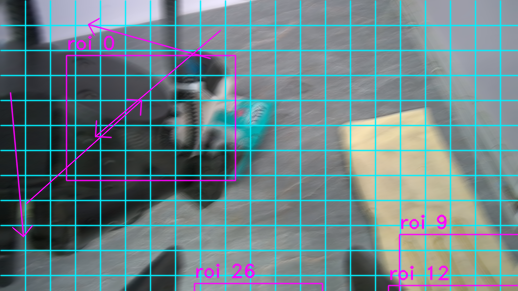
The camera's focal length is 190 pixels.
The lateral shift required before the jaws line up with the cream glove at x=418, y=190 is 0.206 meters to the right.
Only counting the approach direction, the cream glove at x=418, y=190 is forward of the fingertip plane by 0.140 meters.
